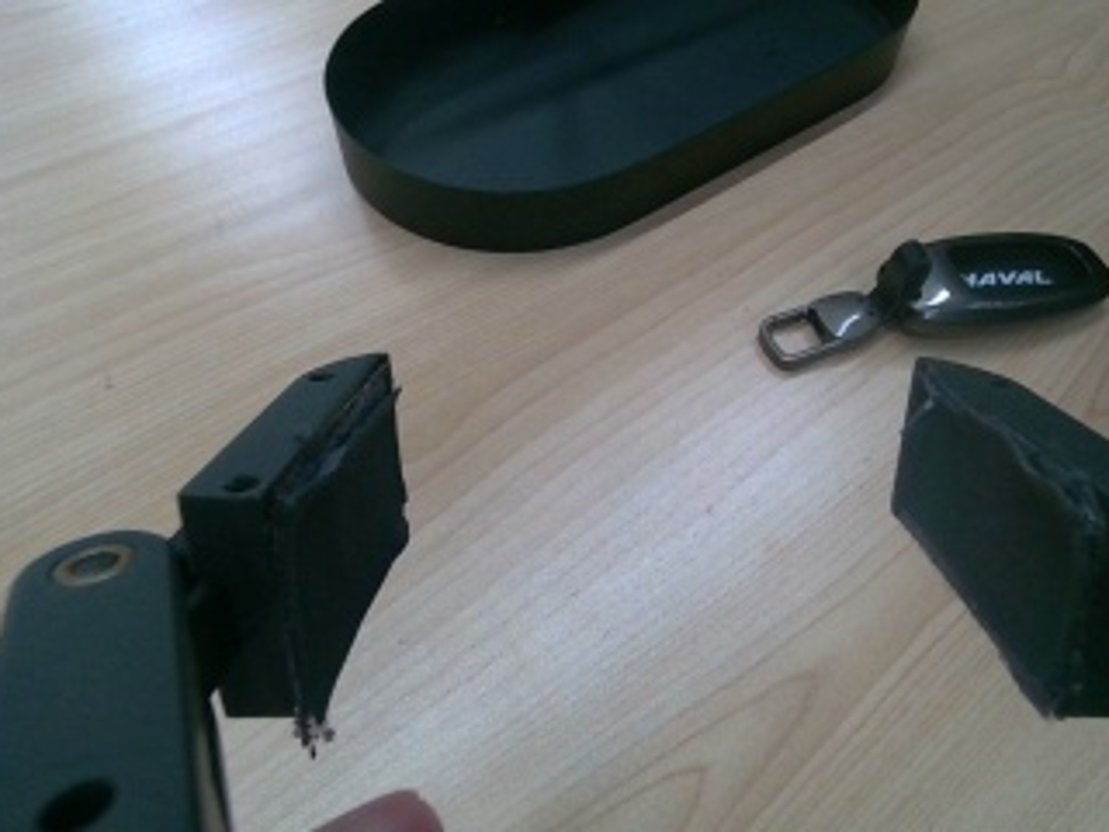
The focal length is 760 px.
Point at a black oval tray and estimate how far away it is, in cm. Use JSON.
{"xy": [538, 112], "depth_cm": 33.8}
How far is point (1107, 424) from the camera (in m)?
0.252
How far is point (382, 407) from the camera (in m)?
0.098
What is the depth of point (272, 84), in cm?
34.1
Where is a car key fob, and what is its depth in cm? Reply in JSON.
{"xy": [958, 286], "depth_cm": 26.1}
